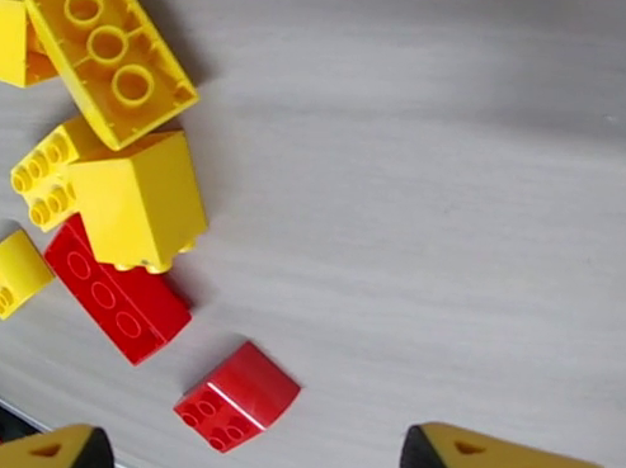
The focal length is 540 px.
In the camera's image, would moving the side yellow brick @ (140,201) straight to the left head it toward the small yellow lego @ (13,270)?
yes

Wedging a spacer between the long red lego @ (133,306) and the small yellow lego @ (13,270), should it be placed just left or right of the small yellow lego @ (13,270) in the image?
right

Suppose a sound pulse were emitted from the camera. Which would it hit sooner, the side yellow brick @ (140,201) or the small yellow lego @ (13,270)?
the side yellow brick

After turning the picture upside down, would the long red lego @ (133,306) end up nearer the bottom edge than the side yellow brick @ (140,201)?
no

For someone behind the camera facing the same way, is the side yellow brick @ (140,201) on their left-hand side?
yes

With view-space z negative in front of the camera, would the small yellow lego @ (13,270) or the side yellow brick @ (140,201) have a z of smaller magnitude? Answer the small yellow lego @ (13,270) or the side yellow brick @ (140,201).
the side yellow brick

